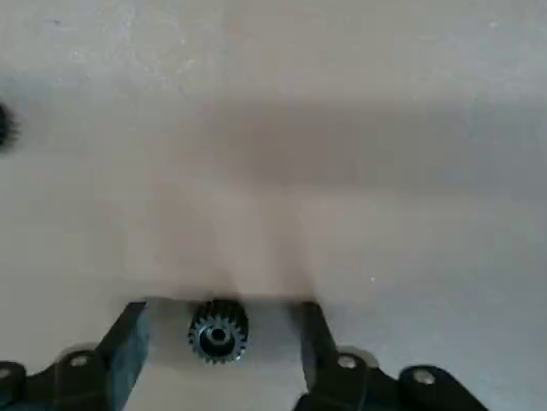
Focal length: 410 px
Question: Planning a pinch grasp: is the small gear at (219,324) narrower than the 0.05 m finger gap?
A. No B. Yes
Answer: B

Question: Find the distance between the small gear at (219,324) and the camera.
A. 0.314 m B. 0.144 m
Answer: B

